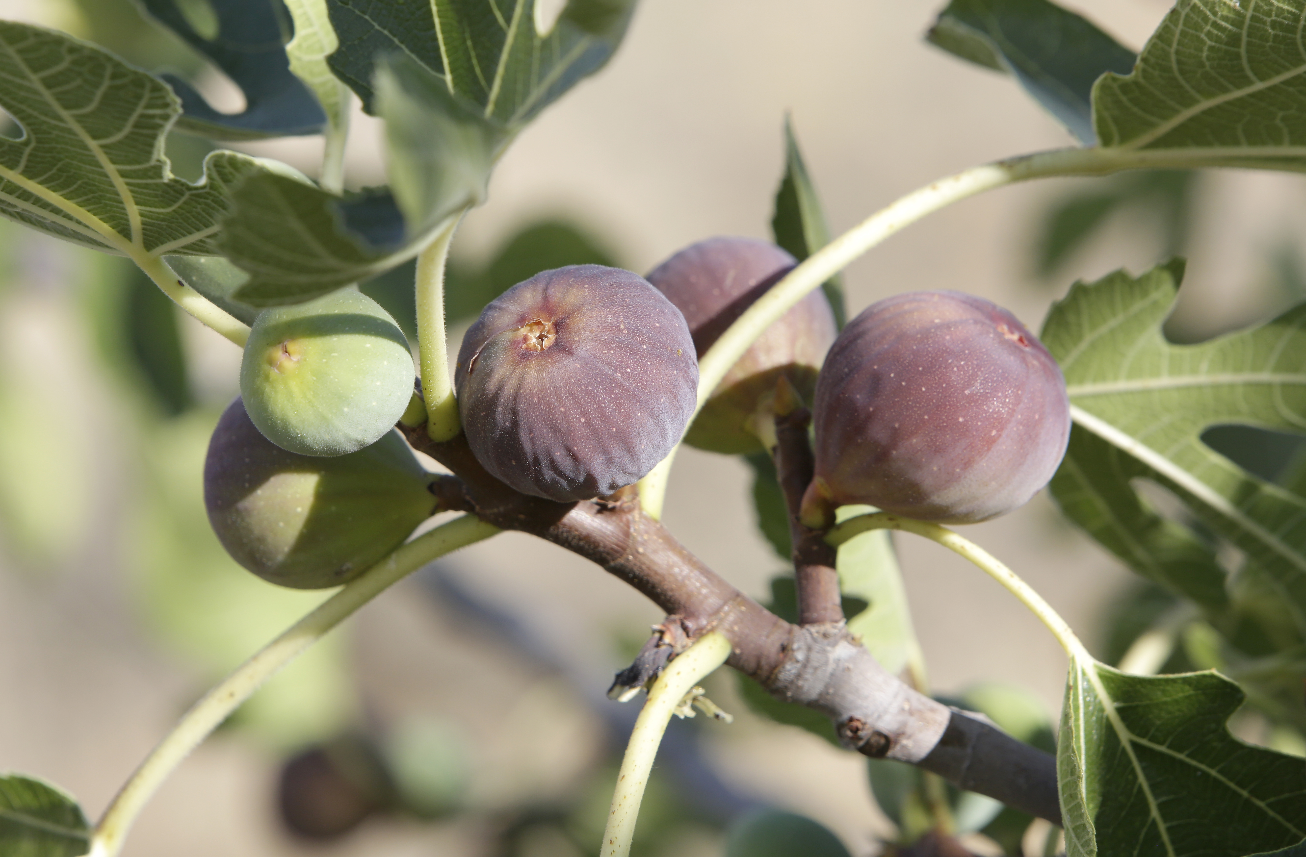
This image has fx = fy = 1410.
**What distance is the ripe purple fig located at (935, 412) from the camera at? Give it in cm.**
Roughly 26.2 cm

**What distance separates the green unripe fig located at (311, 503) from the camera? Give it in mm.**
Roughly 272 mm

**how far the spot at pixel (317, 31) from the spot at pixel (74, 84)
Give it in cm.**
Roughly 5.0 cm

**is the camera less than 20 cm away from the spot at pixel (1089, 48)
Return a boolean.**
False

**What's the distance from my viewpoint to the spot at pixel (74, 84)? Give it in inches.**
Roughly 9.2 in

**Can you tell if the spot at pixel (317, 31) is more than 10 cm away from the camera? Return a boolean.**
True

